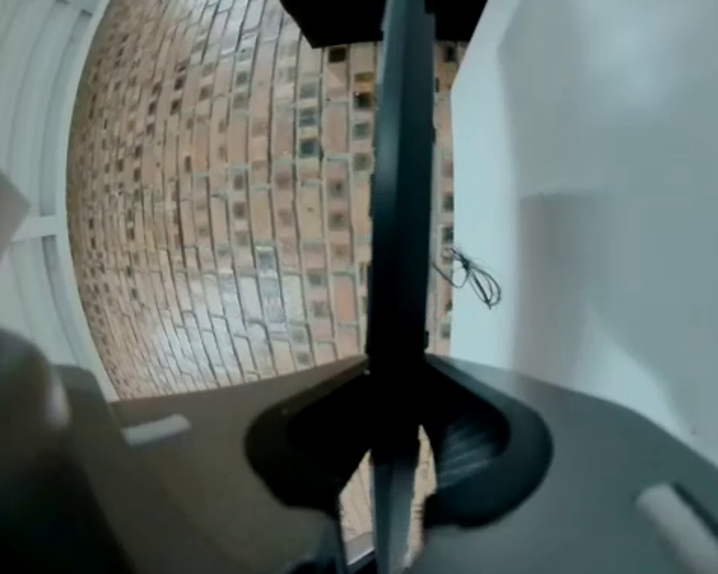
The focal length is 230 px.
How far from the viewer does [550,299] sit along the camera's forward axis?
139mm

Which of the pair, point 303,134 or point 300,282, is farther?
point 300,282

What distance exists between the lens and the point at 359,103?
1.245 ft

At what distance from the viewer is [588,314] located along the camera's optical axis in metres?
0.10

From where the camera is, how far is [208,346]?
65.7 cm

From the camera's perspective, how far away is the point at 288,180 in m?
0.46

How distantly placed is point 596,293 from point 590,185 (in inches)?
2.55

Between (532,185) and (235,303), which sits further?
(235,303)

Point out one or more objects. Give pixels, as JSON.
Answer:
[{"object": "keyboard", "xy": [402, 173]}]

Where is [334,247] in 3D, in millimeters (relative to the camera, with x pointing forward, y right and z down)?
(487, -55, -83)

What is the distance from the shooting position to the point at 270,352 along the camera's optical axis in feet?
2.00

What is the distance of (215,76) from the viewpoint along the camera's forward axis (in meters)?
0.41

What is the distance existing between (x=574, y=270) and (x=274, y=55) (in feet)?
2.24

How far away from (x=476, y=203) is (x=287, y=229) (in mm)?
389

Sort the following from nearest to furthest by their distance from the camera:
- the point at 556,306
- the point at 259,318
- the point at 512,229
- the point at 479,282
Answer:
1. the point at 556,306
2. the point at 512,229
3. the point at 479,282
4. the point at 259,318

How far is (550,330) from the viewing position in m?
0.14

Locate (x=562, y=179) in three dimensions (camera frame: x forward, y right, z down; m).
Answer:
(0.106, 0.136, -0.069)

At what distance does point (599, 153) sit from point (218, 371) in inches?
35.68
